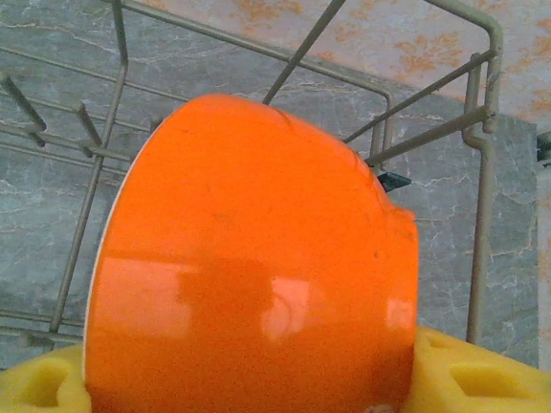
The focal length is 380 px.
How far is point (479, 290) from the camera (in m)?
0.13
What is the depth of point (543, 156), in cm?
39.8
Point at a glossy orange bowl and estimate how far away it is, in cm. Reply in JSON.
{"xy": [253, 299], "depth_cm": 6.9}
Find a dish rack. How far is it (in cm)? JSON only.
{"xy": [102, 168], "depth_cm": 22.3}
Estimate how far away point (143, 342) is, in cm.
6.6
